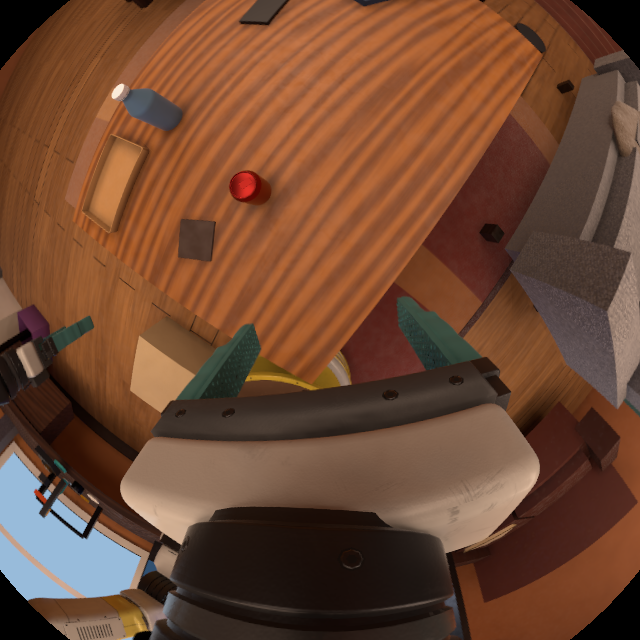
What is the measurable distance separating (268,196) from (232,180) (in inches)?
4.11

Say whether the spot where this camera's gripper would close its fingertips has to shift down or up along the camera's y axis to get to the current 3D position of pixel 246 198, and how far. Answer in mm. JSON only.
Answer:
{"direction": "up", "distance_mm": 226}

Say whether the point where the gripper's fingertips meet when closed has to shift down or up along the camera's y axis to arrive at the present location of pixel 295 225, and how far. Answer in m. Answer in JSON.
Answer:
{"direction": "up", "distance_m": 0.217}

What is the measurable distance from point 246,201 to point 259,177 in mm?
52

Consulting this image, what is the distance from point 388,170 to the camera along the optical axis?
0.467 metres

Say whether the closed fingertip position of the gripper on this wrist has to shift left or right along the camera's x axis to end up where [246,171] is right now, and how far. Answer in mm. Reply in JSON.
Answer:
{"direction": "left", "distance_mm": 137}

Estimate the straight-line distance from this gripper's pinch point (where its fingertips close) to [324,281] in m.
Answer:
0.396

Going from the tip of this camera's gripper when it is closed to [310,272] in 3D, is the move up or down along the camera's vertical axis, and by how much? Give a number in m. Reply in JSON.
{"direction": "up", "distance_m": 0.114}

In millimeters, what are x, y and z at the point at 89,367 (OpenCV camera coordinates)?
(-1851, 381, 1319)

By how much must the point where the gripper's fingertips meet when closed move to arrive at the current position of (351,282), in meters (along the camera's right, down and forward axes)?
(0.070, -0.092, 0.384)

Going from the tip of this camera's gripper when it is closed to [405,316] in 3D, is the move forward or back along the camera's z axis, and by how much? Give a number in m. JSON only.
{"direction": "back", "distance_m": 0.031}

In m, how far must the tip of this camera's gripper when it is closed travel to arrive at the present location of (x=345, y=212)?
0.408

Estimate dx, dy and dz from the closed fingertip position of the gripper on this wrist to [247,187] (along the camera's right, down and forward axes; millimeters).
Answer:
(-136, -244, 201)

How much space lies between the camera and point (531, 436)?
3.643 feet

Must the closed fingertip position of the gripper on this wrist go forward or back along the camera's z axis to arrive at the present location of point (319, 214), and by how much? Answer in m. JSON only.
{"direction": "forward", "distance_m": 0.326}

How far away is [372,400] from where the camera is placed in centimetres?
6.5

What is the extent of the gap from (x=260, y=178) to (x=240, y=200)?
0.056 meters

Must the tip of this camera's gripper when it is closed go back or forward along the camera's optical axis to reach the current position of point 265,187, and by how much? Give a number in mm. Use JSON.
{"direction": "forward", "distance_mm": 242}

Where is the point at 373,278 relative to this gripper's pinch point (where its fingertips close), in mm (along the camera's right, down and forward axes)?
(122, -102, 379)

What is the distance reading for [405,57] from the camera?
333mm
